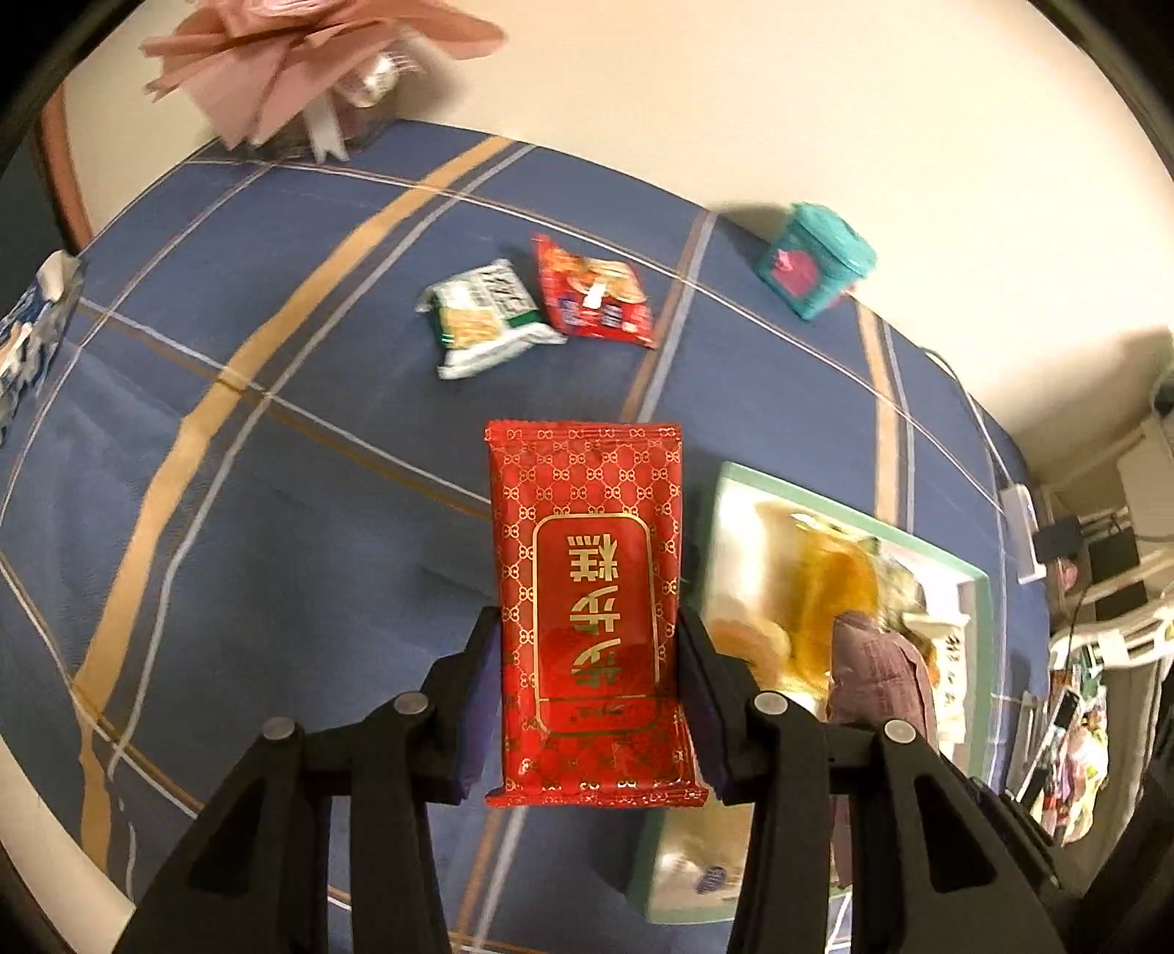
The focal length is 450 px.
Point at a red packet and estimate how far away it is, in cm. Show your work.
Location: (587, 587)
Endpoints: (501, 614), (678, 614)
Size in the image = 678 - 501 = 177 px
True size ≈ 4.6 cm
Depth = focal length × true size / size in the image = 450 × 4.6 / 177 = 11.7 cm
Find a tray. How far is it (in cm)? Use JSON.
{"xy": [954, 565], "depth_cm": 26.5}
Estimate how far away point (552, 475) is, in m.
0.13
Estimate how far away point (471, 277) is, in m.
0.23
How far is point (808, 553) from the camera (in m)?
0.23
